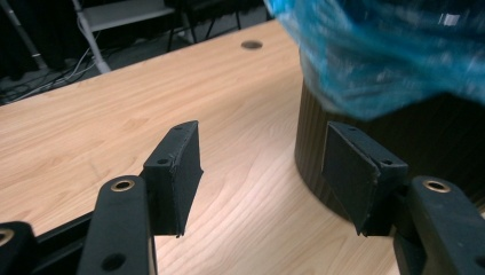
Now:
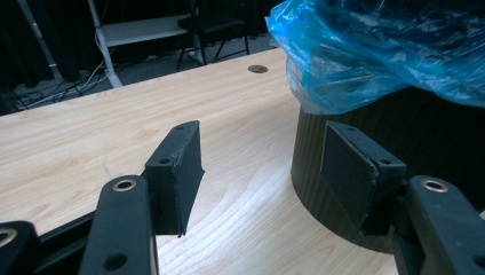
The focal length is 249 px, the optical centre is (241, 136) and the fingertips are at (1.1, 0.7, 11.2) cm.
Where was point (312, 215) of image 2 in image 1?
[321, 202]
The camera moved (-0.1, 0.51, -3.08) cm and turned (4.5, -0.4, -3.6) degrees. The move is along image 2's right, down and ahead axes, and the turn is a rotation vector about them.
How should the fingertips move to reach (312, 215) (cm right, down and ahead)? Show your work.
Same point in image 1: (321, 202)
Lens distortion: small
With the camera's turn undone = (321, 202) rotated by (-4.5, 0.4, 3.6) degrees = (320, 229)
Disparity in y = 229 - 215 = 14 px
Pixels from centre = 229 - 136 = 93 px
Depth = (focal length · move down - pixels from centre · move ahead) / disparity = (249 · 0.51 - 93 · (-3.08)) / 14 = (126.99 - (-286.44)) / 14 = 413.43 / 14 = 29.5 cm
Right of the camera = (x - centre x) · depth / focal length = (312 - 241) · 29.5 / 249 = 8.4 cm
Down from the camera = (y - centre y) · depth / focal length = (215 - 136) · 29.5 / 249 = 9.4 cm
From the fingertips = (right, down, depth) - fingertips = (8.4, 9.4, 29.5) - (1.1, 0.7, 11.2) = (7.3, 8.7, 18.3) cm
Between the fingers? no
